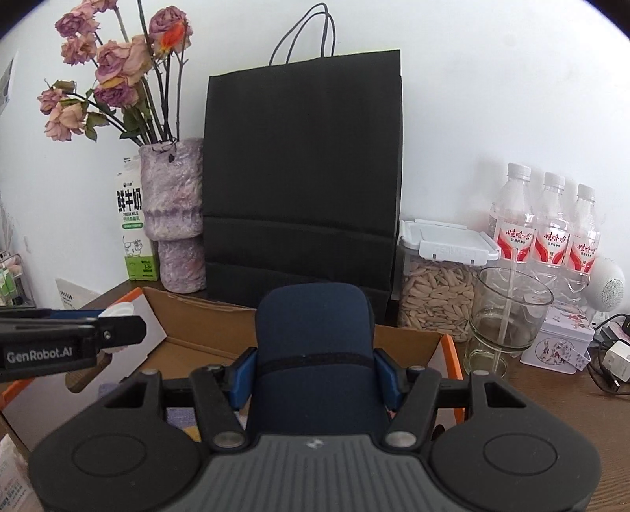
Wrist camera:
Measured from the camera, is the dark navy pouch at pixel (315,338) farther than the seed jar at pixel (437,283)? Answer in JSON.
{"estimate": false}

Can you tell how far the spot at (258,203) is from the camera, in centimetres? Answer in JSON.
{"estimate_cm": 34.6}

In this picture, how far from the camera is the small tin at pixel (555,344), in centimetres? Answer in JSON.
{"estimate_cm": 26.0}

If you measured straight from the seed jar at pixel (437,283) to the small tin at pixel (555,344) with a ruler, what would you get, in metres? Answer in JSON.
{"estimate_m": 0.176}

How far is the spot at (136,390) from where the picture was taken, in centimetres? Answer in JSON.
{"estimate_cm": 7.4}

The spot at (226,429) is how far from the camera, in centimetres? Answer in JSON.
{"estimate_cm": 5.9}

